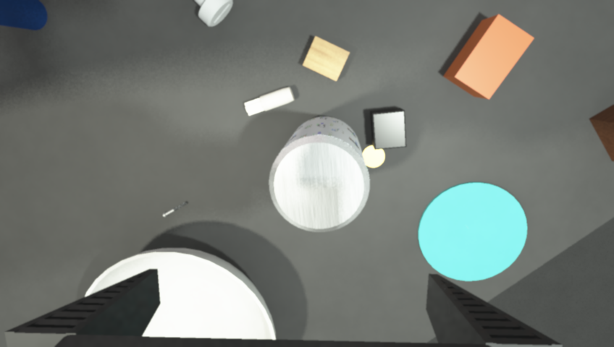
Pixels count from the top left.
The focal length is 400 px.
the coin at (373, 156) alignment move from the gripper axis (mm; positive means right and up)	[+60, +12]
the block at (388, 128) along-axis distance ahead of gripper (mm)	200
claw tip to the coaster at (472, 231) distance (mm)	277
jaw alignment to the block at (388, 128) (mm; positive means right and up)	[+69, +41]
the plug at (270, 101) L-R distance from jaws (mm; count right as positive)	-33
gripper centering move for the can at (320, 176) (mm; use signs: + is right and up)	[+11, +20]
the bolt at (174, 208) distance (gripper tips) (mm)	273
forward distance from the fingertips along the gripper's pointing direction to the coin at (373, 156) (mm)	226
